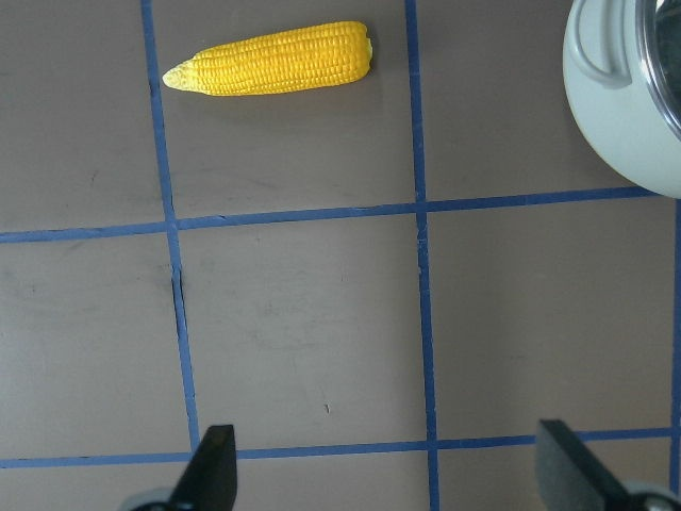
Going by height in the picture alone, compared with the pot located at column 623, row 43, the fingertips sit lower.
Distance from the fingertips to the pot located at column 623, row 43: 31.4cm.
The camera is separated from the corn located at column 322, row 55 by 40.6cm.
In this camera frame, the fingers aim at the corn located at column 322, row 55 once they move up.
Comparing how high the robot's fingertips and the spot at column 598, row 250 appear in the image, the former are lower.
